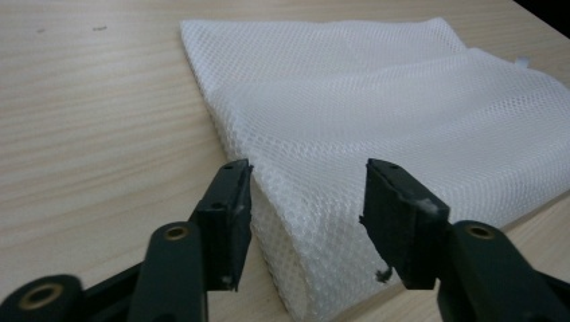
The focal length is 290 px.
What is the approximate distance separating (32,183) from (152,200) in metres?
0.05

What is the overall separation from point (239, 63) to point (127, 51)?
0.08m

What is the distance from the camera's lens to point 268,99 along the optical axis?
200 millimetres

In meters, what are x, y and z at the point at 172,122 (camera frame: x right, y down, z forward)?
(-0.067, -0.023, 0.173)

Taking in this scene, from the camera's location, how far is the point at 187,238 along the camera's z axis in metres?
0.07

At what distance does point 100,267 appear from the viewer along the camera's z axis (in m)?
0.12

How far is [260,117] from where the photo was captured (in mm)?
186

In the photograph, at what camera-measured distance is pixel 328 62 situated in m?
0.25

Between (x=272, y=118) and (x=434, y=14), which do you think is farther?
(x=434, y=14)

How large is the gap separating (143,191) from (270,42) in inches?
6.41

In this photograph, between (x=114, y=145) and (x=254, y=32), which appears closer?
(x=114, y=145)

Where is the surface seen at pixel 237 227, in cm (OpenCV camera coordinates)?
(-1.3, 1.7, 7.7)

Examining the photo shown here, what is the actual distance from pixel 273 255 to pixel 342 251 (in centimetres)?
3.2

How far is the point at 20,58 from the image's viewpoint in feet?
0.57

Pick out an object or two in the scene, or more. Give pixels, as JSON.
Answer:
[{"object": "mesh", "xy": [375, 101]}]

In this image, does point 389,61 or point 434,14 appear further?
point 434,14

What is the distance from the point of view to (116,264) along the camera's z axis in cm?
12.4

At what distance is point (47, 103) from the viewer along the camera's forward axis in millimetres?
160
